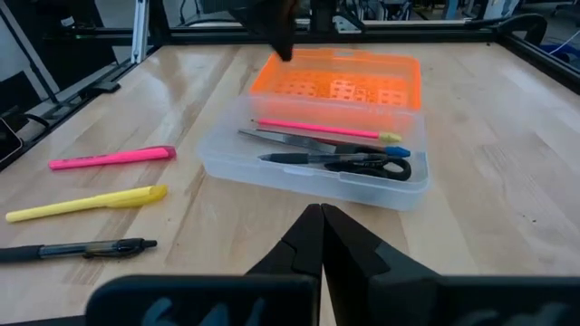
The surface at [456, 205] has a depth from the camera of 258 mm.
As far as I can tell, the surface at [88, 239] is 244 mm from the camera.
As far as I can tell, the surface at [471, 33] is 589 mm from the camera.
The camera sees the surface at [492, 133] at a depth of 341 mm.
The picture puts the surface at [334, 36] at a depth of 610 mm.
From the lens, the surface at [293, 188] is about 274 mm away.
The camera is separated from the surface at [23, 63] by 2005 mm.
